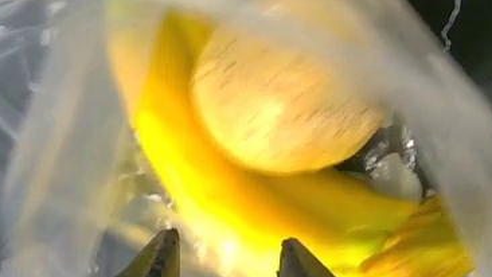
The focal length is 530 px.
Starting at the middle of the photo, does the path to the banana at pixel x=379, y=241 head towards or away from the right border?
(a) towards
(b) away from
a
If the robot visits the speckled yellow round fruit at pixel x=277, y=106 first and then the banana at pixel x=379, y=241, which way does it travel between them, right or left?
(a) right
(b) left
a
